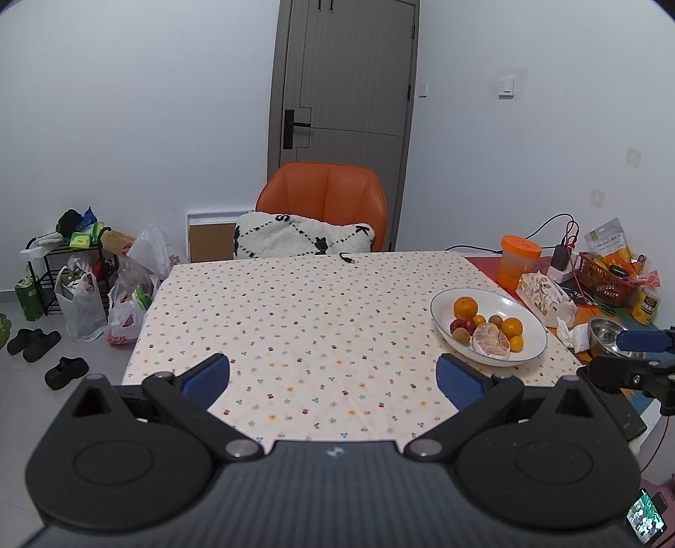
Query: Which has more distance from the camera: point 512,221 or point 69,253?
Result: Point 69,253
Query: What distance separates point 243,530 from the camera?
Result: Approx. 1.4in
Query: Depth of point 260,223 from the viewer?
Result: Approx. 40.6in
Query: depth of point 319,201
Result: Approx. 45.2in
Query: Does point 583,333 or point 405,143 sit farther from the camera?
Result: Point 405,143
Query: How far are point 405,143 and point 69,253 from each other?
Result: Approx. 88.3in
Query: What's the distance between point 260,223 and point 512,221?
Result: Approx. 39.4in
